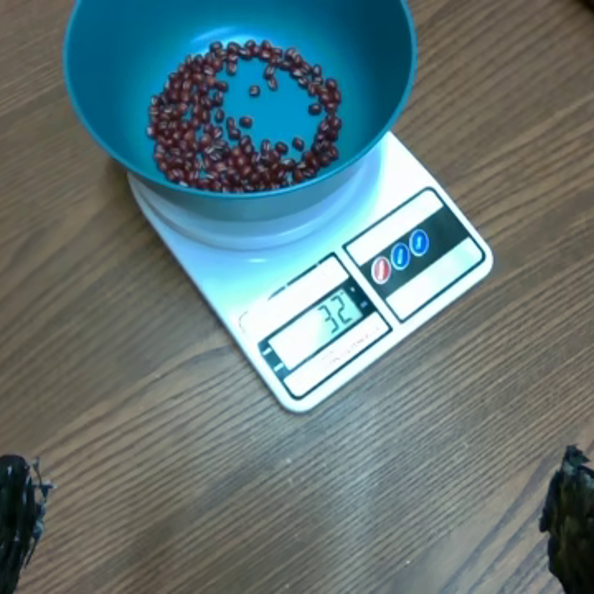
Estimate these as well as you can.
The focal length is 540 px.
- the scale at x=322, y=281 left or right of hand: right
- the scale offset from the fingertips along pointing direction: 20.4 cm
